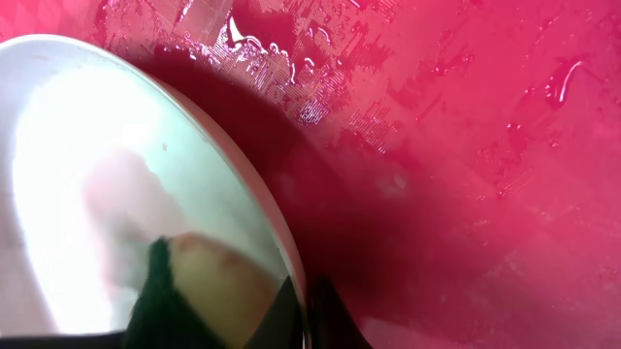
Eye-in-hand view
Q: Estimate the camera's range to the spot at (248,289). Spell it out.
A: eleven centimetres
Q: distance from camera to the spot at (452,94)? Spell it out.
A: seven centimetres
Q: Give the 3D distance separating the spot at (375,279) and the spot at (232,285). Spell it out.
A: five centimetres
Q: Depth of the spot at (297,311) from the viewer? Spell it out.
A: seven centimetres
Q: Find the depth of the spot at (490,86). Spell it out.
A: seven centimetres
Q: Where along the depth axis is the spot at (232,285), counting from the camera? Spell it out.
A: eleven centimetres
